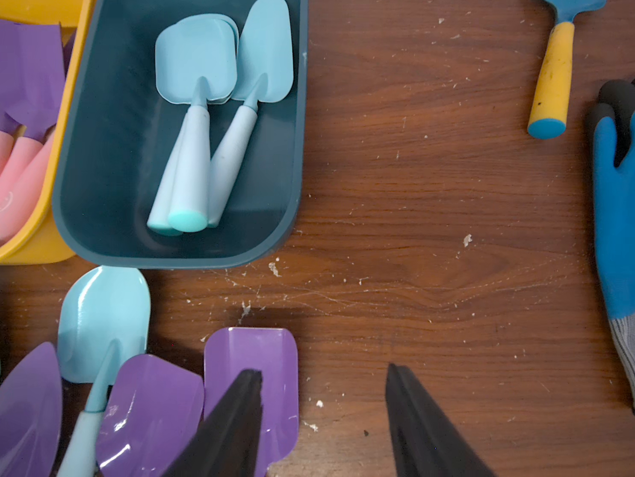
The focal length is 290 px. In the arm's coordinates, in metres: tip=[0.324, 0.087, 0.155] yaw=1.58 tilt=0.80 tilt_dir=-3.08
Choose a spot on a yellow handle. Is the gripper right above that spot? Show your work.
Yellow handle: pixel (552, 79)
Going straight down, the gripper lands at: (326, 353)
Gap right in the picture: about 0.197 m
Gap up in the picture: about 0.210 m
Picture right, in the arm's axes = (cos(yaw), sin(yaw)) = (cos(1.58), sin(1.58)) = (-0.009, 1.000)
Picture up, in the arm's axes = (-sin(yaw), cos(yaw)) = (-1.000, -0.009)
Move = gap right * picture right + gap up * picture up = 0.197 * (-0.009, 1.000) + 0.210 * (-1.000, -0.009) = (-0.212, 0.195) m
New position = tip + move = (0.324, 0.087) + (-0.212, 0.195) = (0.112, 0.282) m
Distance to move = sqrt((-0.212)^2 + 0.195^2) = 0.288 m
Lined up (within 0.02 m)? 0.288 >= 0.02, so no
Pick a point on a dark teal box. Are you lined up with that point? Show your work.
Dark teal box: pixel (103, 163)
Going straight down, the gripper lands at: (326, 353)
Gap right in the picture: about -0.173 m
Gap up in the picture: about 0.128 m
Picture right, in the arm's axes = (cos(yaw), sin(yaw)) = (cos(1.58), sin(1.58)) = (-0.009, 1.000)
Picture up, in the arm's axes = (-sin(yaw), cos(yaw)) = (-1.000, -0.009)
Move = gap right * picture right + gap up * picture up = -0.173 * (-0.009, 1.000) + 0.128 * (-1.000, -0.009) = (-0.126, -0.174) m
New position = tip + move = (0.324, 0.087) + (-0.126, -0.174) = (0.198, -0.087) m
Distance to move = sqrt((-0.126)^2 + (-0.174)^2) = 0.215 m
Lined up (within 0.02 m)? 0.215 >= 0.02, so no
